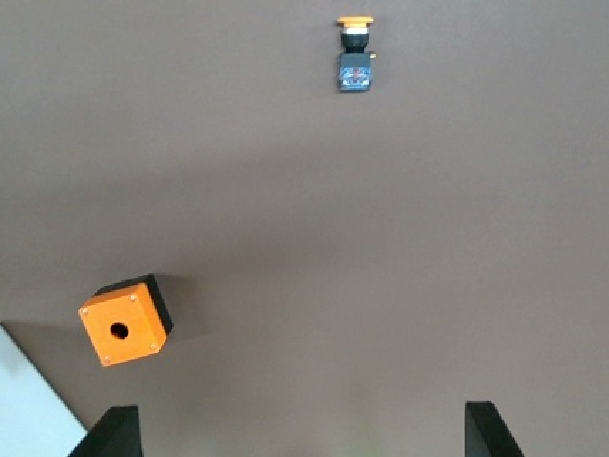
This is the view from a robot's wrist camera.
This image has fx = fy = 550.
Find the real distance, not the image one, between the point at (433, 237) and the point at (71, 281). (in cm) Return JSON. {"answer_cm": 44.9}
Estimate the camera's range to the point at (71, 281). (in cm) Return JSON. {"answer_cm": 70.1}
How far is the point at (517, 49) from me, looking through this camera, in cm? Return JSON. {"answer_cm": 59.3}
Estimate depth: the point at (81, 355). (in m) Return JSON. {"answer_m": 0.730}
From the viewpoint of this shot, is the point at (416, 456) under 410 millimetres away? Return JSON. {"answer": false}
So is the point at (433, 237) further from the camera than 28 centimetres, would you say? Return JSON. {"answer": true}
